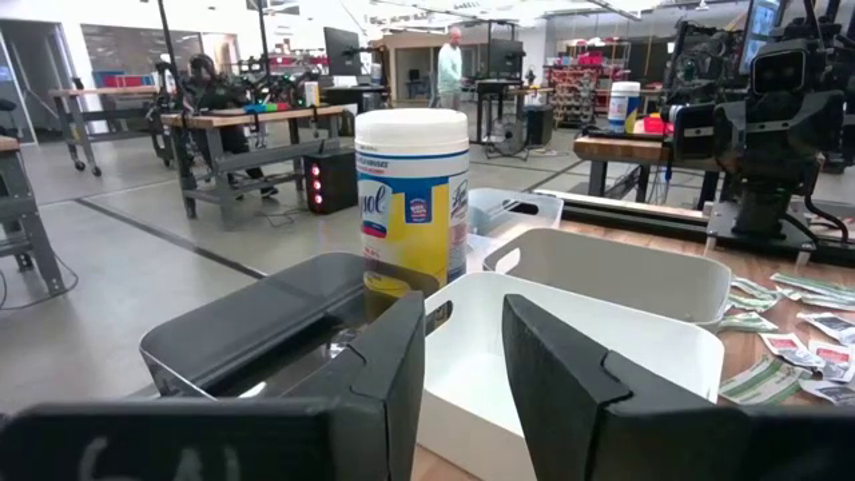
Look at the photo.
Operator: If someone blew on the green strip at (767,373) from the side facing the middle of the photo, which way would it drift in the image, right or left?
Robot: right
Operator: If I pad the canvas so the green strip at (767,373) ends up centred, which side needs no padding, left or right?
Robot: left
